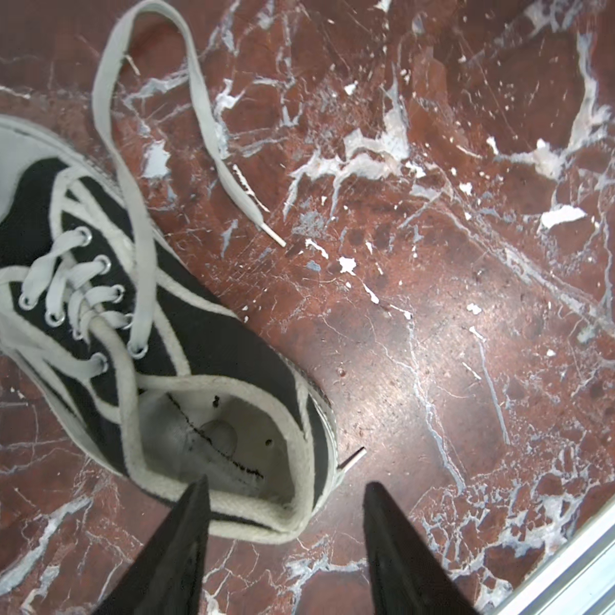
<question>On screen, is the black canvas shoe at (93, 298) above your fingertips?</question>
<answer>Yes.</answer>
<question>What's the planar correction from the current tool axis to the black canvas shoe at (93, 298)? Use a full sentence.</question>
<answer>Lining up the fingers on the black canvas shoe at (93, 298) means moving them 3.4 in to the left and 0.8 in up.</answer>
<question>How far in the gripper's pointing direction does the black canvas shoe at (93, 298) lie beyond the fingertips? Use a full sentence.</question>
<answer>Depth-wise, along the approach, the black canvas shoe at (93, 298) lies in front of the fingers by 3.2 in.</answer>
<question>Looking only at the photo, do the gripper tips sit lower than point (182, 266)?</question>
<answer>Yes.</answer>
